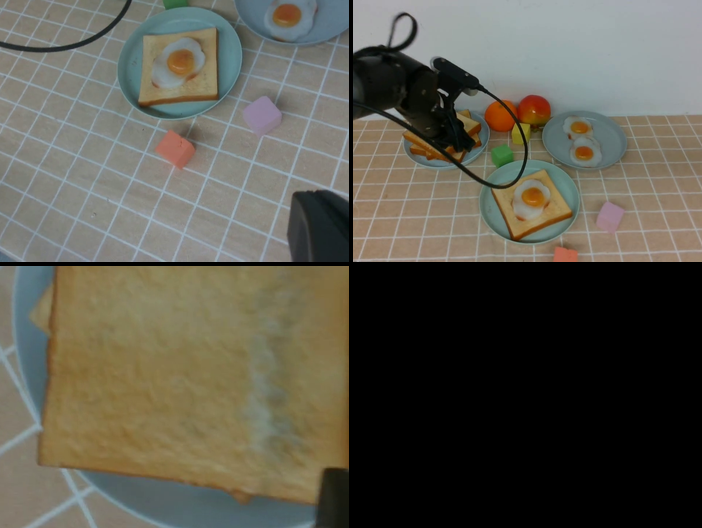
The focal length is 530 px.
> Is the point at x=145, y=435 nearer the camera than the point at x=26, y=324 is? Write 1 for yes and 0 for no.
1
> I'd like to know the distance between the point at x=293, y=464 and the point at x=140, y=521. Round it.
Around 9 cm
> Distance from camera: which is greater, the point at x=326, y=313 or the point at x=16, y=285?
The point at x=16, y=285
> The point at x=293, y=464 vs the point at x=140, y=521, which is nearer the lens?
The point at x=293, y=464
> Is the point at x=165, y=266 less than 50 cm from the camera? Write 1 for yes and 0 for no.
1
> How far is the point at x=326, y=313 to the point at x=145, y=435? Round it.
Around 8 cm
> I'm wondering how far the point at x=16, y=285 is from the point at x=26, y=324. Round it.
Around 2 cm
